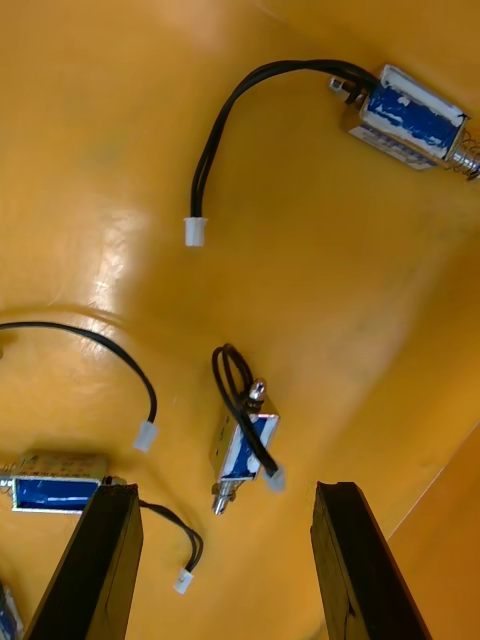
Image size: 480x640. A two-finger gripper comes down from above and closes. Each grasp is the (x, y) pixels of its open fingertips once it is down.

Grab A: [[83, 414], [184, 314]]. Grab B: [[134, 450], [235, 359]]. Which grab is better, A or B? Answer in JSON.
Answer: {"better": "A", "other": "slips"}

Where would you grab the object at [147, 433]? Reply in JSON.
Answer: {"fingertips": [[77, 416], [197, 335]]}

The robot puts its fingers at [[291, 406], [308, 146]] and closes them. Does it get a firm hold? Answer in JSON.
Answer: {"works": false, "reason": "finger_hits_object"}

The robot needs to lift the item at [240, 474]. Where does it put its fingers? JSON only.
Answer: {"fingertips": [[238, 492], [243, 358]]}

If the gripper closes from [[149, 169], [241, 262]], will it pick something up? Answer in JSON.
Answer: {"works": false, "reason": "slips"}

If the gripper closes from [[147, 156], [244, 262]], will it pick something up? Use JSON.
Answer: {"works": false, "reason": "slips"}

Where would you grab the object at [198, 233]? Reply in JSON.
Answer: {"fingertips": [[150, 208], [245, 218]]}

